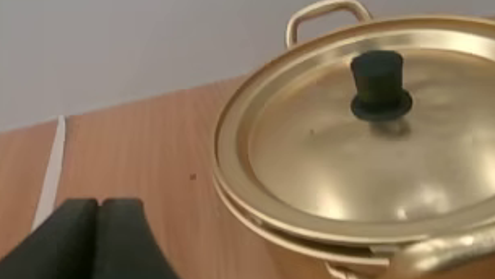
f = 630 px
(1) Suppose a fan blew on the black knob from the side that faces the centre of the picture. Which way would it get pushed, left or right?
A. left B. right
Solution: B
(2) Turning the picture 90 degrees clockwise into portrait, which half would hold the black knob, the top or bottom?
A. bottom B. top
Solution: A
